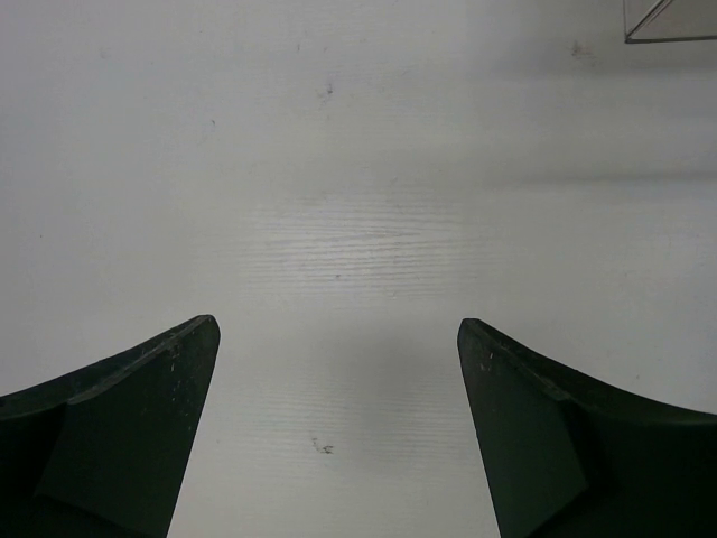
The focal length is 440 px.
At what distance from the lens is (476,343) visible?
0.426 ft

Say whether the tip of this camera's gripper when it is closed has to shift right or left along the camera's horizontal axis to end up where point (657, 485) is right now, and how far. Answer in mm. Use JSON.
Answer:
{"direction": "right", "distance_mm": 45}

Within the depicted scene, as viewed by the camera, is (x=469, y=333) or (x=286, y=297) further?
(x=286, y=297)

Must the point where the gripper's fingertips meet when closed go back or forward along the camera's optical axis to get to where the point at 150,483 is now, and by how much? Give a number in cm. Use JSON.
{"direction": "back", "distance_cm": 4.7}

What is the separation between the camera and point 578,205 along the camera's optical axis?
0.32 m

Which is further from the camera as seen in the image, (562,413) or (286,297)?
(286,297)

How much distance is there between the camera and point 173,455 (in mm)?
116

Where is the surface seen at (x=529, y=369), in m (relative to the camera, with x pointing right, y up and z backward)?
(0.039, -0.020, -0.096)

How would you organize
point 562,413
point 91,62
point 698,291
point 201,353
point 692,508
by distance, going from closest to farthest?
point 692,508, point 562,413, point 201,353, point 698,291, point 91,62

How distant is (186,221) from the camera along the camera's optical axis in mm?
344

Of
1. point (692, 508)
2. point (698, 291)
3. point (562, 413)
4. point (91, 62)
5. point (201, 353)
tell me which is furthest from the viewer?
point (91, 62)

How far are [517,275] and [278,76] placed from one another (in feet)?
0.79

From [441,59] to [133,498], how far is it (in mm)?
342

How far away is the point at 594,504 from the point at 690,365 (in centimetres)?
31.8

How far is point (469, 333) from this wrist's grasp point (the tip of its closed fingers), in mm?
44

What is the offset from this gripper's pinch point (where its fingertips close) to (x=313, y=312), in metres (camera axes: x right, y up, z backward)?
(-0.025, -0.010, -0.184)

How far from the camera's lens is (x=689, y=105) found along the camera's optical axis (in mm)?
319

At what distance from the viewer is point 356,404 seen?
0.33 meters

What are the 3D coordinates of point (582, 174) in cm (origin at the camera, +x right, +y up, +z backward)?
(16.9, 7.6, -32.3)

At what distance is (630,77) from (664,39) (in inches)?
1.48

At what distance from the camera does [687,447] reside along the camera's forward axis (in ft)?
0.16

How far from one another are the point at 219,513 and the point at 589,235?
1.148 feet

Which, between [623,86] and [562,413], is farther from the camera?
[623,86]

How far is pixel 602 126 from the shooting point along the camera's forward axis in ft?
1.06

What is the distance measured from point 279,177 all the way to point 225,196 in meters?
0.04

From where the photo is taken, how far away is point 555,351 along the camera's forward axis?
12.55 inches

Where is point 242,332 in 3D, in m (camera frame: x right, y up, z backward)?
(-0.086, -0.043, -0.337)
